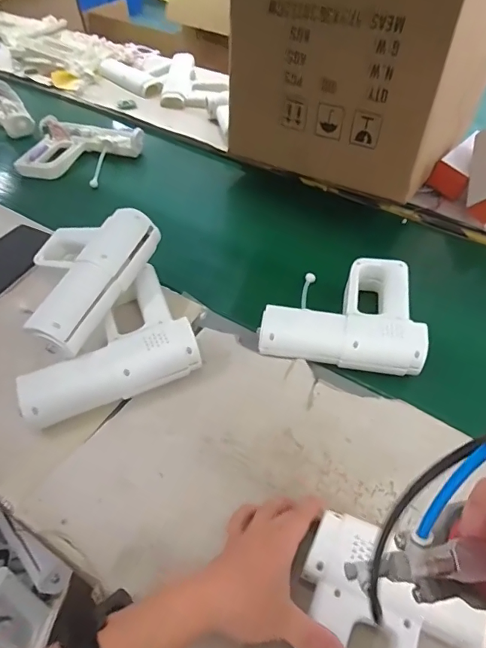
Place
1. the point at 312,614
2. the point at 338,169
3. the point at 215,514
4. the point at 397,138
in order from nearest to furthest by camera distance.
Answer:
the point at 312,614 < the point at 215,514 < the point at 397,138 < the point at 338,169

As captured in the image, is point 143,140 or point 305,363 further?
point 143,140

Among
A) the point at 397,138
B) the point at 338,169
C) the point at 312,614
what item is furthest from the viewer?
the point at 338,169

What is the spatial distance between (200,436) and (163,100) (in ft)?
2.934

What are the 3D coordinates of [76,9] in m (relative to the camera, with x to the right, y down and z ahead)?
(-0.776, -1.461, 2.087)

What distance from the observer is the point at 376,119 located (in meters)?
0.704

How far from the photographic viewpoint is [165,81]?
1.129m

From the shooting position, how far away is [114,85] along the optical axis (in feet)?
3.822

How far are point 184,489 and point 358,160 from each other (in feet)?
1.920

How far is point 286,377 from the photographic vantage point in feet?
1.864

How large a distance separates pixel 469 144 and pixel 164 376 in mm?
721

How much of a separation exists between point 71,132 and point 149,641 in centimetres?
95.5

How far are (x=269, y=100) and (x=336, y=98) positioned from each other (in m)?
0.129

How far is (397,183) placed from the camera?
29.10 inches

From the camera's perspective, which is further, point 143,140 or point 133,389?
point 143,140

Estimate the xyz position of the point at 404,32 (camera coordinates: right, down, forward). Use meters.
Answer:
(0.225, -0.405, 0.624)

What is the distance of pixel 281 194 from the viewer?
2.961 feet

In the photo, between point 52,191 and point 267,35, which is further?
point 52,191

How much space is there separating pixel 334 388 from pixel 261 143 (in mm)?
509

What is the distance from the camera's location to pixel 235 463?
1.621 ft

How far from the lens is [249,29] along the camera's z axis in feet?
2.404

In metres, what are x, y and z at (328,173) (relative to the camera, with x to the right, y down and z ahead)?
(0.151, -0.265, 0.790)

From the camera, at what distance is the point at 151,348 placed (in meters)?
0.525
